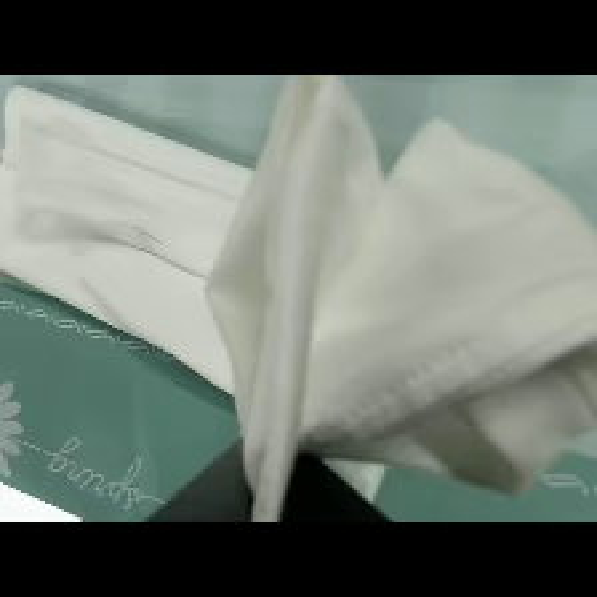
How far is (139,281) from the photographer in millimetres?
480

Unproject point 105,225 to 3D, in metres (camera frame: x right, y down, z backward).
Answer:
(-0.123, -0.086, -0.490)

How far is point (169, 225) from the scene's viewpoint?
1.533 ft

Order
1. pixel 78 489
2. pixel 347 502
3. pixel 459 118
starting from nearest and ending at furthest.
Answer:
pixel 347 502, pixel 459 118, pixel 78 489

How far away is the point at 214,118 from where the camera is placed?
0.451 meters

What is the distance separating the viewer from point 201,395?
1.539ft

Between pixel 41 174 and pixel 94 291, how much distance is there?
0.112 metres

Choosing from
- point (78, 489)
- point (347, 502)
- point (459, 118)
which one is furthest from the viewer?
point (78, 489)

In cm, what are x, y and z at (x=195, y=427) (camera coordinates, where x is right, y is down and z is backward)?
(-4.9, 7.4, -47.1)

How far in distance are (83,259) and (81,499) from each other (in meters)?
0.202

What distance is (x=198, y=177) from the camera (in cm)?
45.4

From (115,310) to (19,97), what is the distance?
8.04 inches

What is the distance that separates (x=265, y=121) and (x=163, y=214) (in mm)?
103

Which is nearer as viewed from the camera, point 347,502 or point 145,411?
point 347,502

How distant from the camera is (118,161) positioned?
0.483m

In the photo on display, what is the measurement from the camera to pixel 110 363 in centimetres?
50.2

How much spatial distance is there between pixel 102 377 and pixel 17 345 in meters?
0.094

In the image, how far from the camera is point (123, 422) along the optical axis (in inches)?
19.62

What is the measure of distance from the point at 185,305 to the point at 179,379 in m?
0.059

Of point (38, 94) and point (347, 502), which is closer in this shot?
point (347, 502)

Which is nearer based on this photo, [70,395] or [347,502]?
[347,502]

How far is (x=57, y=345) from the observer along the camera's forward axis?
0.523 meters

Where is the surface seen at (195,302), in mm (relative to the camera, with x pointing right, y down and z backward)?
(-48, -22, -459)
